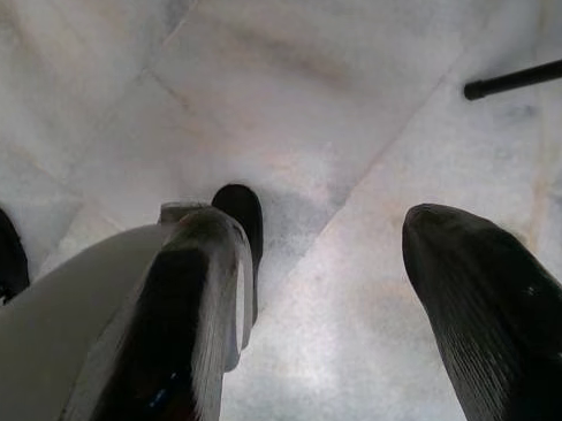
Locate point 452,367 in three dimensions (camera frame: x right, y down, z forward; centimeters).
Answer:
(3.1, 2.8, 8.5)

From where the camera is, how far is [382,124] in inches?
24.93

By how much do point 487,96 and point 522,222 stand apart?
0.602 feet

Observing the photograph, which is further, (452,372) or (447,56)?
(447,56)

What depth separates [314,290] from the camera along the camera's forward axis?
64.0cm

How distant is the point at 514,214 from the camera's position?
655 millimetres

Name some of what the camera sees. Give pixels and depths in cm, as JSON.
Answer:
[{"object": "tiled floor", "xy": [283, 68], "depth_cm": 62.2}]

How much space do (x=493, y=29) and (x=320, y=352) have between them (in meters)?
0.505

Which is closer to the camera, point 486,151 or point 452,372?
point 452,372

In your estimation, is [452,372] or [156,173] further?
[156,173]

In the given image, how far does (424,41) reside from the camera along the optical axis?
0.630 meters

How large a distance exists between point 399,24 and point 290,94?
0.177m

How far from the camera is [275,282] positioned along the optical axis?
637 millimetres

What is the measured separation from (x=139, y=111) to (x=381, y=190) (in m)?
0.345

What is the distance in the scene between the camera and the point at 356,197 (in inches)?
25.03

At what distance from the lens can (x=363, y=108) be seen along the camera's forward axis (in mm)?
630

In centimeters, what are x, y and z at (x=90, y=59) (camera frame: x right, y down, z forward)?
(-25.7, -20.4, 61.1)

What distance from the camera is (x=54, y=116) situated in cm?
61.3
